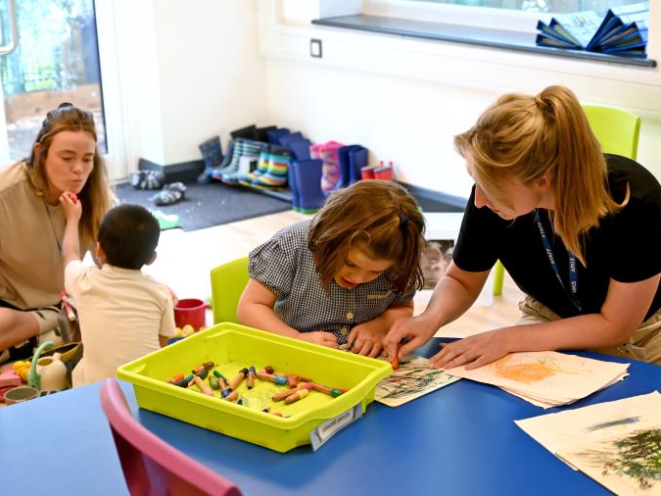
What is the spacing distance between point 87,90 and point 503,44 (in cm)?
245

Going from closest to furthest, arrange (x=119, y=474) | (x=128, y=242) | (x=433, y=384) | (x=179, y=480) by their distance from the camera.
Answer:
(x=179, y=480) < (x=119, y=474) < (x=433, y=384) < (x=128, y=242)

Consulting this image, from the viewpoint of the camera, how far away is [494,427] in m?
1.54

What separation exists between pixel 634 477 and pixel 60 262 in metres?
2.18

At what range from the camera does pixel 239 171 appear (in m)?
5.38

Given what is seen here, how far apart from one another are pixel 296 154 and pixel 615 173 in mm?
3507

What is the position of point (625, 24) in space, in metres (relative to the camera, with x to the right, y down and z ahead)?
(1.17, -0.89, 3.71)

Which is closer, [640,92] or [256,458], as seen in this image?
[256,458]

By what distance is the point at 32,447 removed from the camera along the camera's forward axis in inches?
59.2

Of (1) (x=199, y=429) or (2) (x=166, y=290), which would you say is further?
(2) (x=166, y=290)

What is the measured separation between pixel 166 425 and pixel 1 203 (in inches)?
63.9

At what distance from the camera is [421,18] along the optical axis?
4881 millimetres

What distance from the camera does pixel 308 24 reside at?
5147 millimetres

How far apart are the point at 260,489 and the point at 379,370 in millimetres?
333

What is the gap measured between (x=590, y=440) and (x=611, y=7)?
2.96 metres

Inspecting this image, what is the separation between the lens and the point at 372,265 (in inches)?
75.6

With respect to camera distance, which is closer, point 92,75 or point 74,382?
point 74,382

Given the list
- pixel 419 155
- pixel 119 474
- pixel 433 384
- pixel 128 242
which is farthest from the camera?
pixel 419 155

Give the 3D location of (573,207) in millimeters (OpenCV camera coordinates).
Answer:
(459, -77, 1765)

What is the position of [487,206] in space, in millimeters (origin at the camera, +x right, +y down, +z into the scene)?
(321, -85, 1914)

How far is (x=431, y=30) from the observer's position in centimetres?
453

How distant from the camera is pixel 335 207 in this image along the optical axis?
1.92 m

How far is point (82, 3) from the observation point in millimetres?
5129
